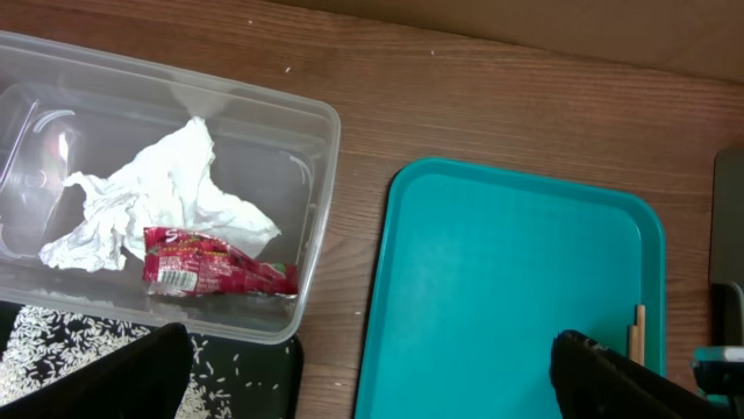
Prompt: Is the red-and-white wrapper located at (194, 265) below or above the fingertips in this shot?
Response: In the shot, the red-and-white wrapper located at (194, 265) is above the fingertips.

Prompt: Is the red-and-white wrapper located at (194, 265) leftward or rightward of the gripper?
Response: Left, I think.

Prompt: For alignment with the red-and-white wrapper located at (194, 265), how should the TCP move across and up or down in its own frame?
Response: Move 15.5 cm left and 11.5 cm down.

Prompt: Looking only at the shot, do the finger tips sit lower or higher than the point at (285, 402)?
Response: In the shot, the finger tips appear higher than the point at (285, 402).

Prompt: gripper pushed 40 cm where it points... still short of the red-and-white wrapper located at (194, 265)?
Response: no

